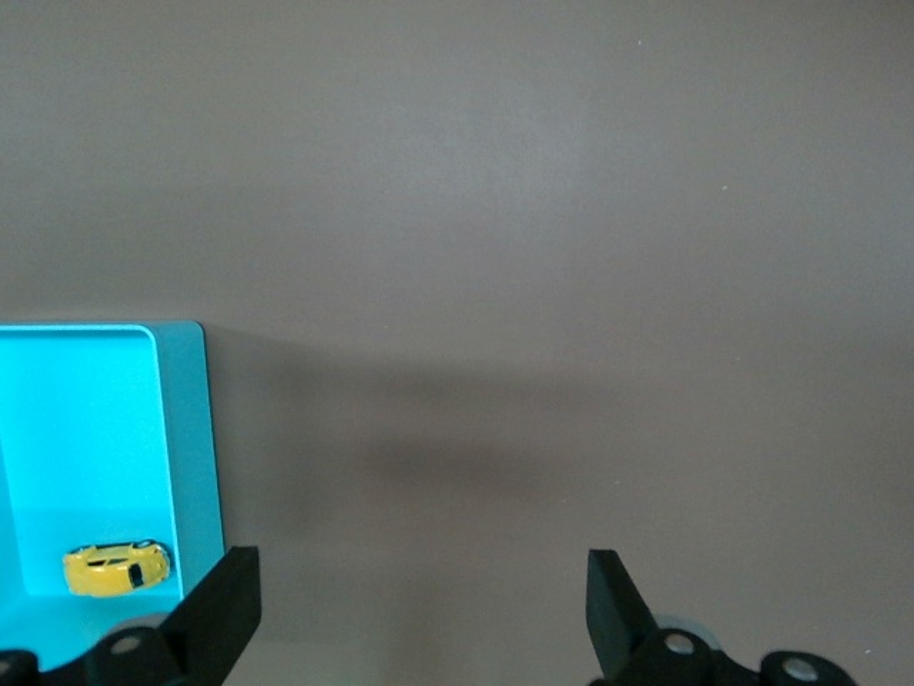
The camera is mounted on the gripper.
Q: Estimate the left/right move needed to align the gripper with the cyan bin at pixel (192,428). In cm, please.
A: 24.0 to the left
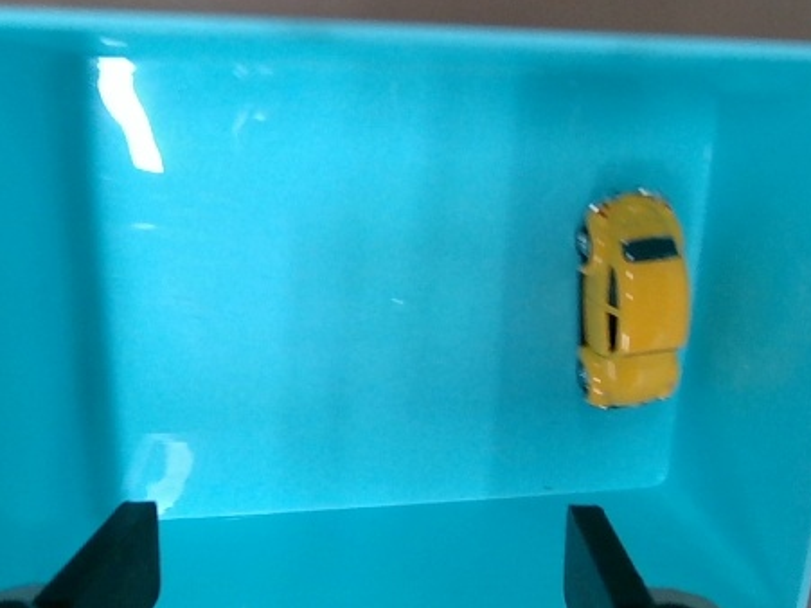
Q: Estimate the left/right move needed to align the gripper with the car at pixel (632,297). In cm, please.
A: 10.7 to the right
